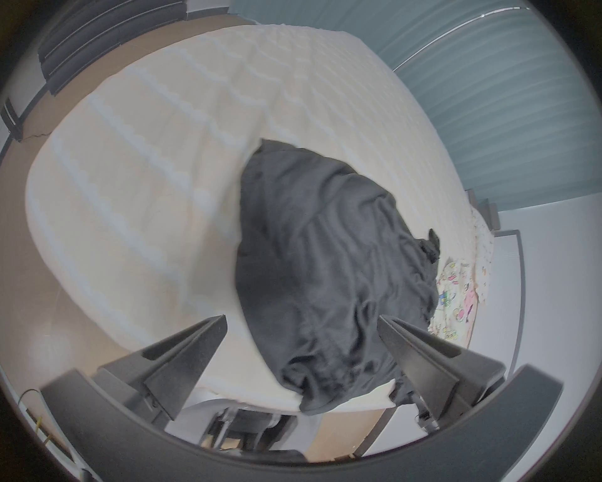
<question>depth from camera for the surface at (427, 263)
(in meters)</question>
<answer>0.336</answer>
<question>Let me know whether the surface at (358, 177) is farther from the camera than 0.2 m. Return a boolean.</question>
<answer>true</answer>
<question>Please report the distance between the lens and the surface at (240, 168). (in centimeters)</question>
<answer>17.2</answer>
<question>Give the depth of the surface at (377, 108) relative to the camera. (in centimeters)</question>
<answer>35.7</answer>
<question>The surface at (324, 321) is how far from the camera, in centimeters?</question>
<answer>19.6</answer>
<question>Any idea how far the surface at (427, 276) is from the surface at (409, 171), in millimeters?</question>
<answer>285</answer>
